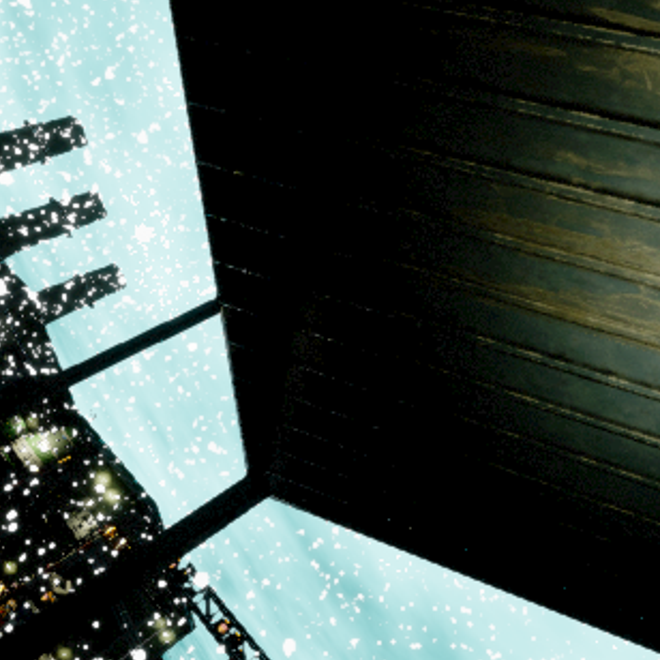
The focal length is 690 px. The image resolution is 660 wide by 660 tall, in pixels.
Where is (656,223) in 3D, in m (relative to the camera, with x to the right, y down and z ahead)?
(2.05, -0.66, 4.02)

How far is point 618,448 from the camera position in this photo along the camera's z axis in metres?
5.29

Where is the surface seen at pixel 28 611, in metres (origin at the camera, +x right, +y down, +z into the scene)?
(-24.34, 23.44, 61.12)

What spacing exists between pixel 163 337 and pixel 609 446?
7127mm

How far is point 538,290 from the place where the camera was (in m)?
4.74

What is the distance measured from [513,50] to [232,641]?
100 feet

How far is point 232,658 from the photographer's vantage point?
28869 millimetres

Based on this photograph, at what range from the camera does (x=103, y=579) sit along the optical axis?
7319 millimetres

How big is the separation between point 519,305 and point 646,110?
5.49 feet

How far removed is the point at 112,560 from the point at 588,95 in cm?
7082

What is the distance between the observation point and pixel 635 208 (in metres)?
4.04

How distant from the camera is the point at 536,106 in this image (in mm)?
3965

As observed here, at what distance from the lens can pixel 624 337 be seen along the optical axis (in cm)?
463

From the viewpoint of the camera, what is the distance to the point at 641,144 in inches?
149

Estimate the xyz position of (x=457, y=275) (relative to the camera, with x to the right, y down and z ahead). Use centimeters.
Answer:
(99, -41, 501)

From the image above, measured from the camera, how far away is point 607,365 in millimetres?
4845
